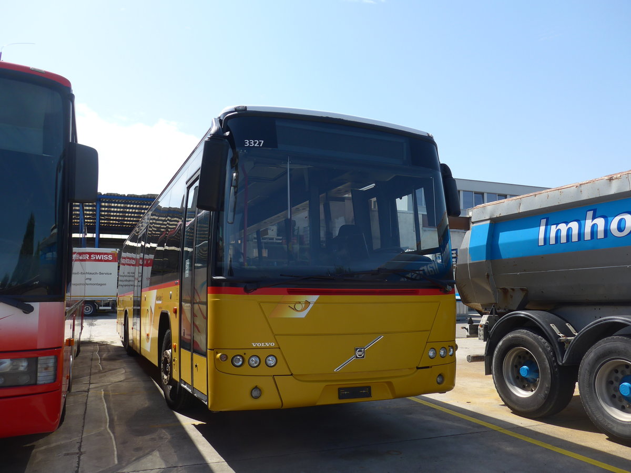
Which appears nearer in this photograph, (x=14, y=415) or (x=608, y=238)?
(x=14, y=415)

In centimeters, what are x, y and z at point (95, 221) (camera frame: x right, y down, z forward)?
(-1509, -103, 3656)

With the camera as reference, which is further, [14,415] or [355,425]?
[355,425]

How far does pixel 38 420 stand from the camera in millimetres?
3957

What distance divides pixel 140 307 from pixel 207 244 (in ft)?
17.2

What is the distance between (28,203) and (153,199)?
29630 mm

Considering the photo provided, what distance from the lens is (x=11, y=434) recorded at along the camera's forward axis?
3.88 m

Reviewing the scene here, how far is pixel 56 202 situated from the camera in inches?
169

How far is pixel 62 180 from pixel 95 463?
2625mm

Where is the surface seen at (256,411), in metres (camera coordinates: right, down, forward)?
(-0.77, 2.27, 6.90)

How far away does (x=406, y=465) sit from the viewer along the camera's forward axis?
15.6 feet

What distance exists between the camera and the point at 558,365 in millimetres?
6059

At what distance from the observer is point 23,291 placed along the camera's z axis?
4016 mm

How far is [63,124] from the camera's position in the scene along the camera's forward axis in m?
4.43

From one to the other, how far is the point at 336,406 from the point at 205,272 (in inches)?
126

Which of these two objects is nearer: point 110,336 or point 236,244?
point 236,244

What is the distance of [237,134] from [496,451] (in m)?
3.92

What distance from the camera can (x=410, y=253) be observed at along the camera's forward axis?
532cm

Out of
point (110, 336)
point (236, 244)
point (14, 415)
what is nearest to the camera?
point (14, 415)

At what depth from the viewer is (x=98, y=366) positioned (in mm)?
11320

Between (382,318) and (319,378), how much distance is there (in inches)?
32.3

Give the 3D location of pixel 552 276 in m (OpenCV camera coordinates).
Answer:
(2.82, 0.47, 6.34)

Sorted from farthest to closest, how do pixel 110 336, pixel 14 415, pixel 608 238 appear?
pixel 110 336 → pixel 608 238 → pixel 14 415
